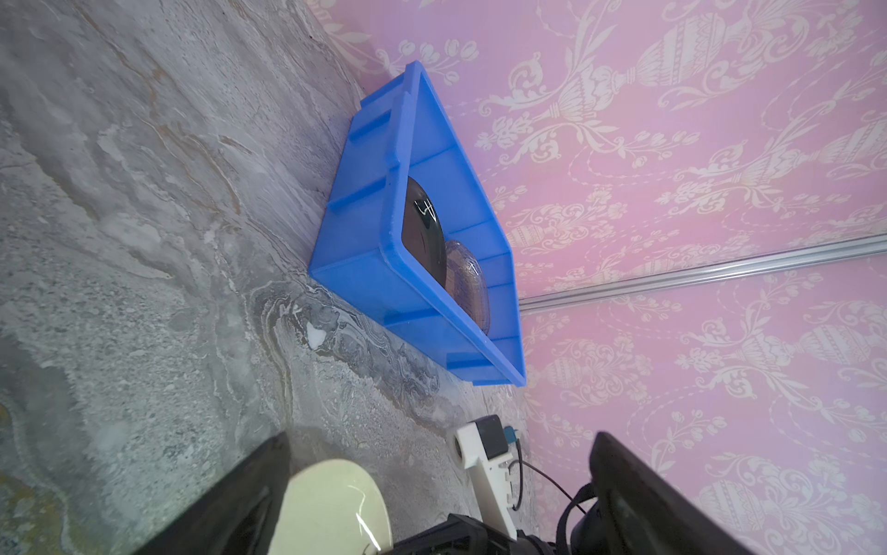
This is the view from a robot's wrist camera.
Aiming the tool tip at the blue bin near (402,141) without moving forward requires 3.1 cm to the left and 6.3 cm up.
Measured from the camera, the blue bin is 25.4 cm away.
